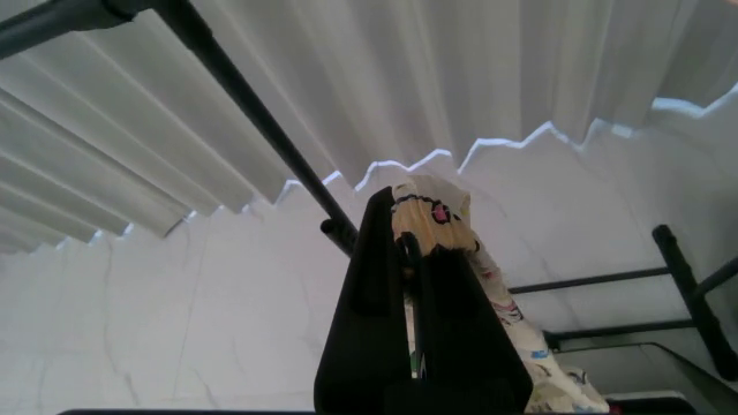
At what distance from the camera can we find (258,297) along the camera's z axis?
139.4 cm

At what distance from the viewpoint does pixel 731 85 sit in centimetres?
111.0

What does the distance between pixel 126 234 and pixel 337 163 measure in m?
1.15

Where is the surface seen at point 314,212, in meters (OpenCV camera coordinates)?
(-0.209, 0.011, 1.489)

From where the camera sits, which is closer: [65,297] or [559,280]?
[559,280]

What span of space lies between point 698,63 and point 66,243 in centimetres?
266.7

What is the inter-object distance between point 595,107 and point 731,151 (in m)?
0.40

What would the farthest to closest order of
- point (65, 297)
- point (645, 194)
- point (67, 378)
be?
point (65, 297) > point (67, 378) > point (645, 194)

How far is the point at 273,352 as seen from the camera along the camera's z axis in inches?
50.31

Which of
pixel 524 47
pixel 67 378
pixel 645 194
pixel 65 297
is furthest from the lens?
pixel 65 297

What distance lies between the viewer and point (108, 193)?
147.5 cm

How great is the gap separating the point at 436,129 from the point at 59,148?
1.29 metres

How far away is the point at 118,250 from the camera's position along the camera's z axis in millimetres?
1738

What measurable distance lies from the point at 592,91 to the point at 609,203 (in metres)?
0.35

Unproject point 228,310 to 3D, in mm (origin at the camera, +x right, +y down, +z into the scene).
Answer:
(-522, 382, 1409)

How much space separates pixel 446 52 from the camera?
1018 millimetres

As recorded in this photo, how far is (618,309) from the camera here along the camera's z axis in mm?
1019

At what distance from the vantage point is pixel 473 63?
1.07 meters

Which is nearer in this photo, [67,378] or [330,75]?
[330,75]

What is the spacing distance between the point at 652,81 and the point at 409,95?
2.270ft

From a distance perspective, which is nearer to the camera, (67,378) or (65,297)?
(67,378)

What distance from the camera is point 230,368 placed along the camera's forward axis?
1.30 meters

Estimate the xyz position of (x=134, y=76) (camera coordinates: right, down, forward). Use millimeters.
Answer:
(-639, -367, 1015)
